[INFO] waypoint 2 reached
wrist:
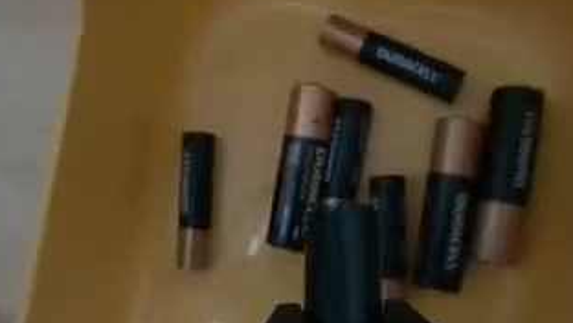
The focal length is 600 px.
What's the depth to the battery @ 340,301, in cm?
9.4 centimetres

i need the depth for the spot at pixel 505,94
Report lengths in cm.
16.6 centimetres

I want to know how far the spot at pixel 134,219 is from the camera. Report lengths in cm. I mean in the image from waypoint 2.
19.1 centimetres

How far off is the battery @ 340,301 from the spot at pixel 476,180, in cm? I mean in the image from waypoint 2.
8.7 centimetres

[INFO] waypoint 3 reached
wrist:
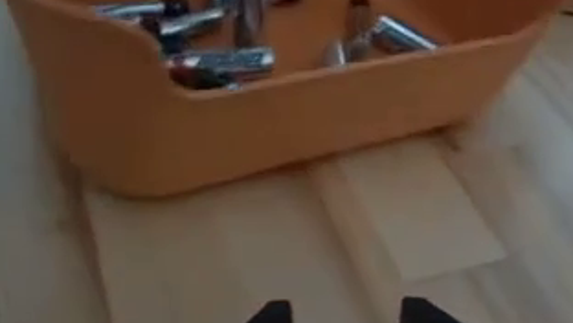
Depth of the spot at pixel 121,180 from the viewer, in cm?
18.9 centimetres

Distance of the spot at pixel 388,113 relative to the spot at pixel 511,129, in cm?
7.6 centimetres

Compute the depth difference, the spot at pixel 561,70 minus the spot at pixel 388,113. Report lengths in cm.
8.6 centimetres

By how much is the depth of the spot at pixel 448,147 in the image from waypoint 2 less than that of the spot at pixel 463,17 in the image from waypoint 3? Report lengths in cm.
11.3 centimetres

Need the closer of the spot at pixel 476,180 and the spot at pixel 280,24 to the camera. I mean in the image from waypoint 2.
the spot at pixel 476,180

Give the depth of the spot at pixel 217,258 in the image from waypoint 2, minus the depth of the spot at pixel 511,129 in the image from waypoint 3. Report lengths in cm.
-6.8 centimetres

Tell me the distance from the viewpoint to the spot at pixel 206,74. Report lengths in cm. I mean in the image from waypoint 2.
19.9 centimetres

